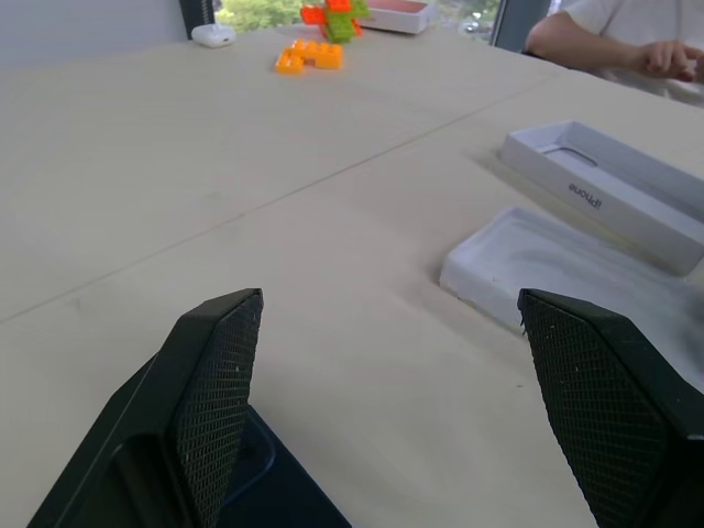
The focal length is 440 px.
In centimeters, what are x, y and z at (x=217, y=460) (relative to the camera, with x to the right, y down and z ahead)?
(-2.2, 3.1, 7.2)

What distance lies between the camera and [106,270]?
0.783 feet

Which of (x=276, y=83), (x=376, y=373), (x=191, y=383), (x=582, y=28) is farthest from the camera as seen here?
(x=582, y=28)

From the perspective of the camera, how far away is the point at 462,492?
0.159 metres

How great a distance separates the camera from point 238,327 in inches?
3.37

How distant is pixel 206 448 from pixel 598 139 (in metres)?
0.432

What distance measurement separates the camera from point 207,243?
261 millimetres

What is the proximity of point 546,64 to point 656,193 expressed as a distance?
38.2cm

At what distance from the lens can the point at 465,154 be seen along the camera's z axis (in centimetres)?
38.1

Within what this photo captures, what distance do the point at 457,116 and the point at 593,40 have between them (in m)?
0.729

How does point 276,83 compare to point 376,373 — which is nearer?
point 376,373

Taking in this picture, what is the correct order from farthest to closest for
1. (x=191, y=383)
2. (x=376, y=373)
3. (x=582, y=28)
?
(x=582, y=28) > (x=376, y=373) > (x=191, y=383)

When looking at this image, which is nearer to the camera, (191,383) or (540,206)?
(191,383)

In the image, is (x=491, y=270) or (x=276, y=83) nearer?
(x=491, y=270)

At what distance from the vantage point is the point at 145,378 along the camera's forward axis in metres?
0.065

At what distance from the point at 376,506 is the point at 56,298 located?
186 mm

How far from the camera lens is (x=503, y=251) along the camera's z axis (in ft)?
0.896

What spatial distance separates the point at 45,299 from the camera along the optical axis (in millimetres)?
219

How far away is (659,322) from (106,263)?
0.311 m

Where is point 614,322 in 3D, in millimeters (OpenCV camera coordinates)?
(46, 9, 76)

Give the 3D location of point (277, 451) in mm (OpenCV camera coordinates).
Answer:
(-29, 70, 167)

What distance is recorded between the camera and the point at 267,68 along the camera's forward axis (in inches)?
19.70

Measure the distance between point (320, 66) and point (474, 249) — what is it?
0.361m
